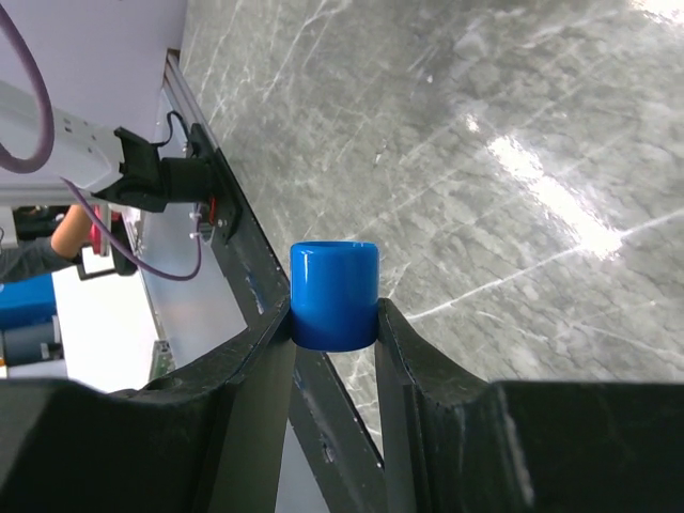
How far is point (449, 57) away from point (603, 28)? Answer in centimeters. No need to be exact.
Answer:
9 centimeters.
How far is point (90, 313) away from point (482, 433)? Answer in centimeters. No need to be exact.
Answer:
254 centimeters.
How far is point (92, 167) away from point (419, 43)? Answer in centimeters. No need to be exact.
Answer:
37 centimeters.
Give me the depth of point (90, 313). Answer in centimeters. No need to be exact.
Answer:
216 centimeters.
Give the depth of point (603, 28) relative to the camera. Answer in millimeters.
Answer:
195 millimeters.
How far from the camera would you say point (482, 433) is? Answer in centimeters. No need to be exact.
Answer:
3 centimeters.
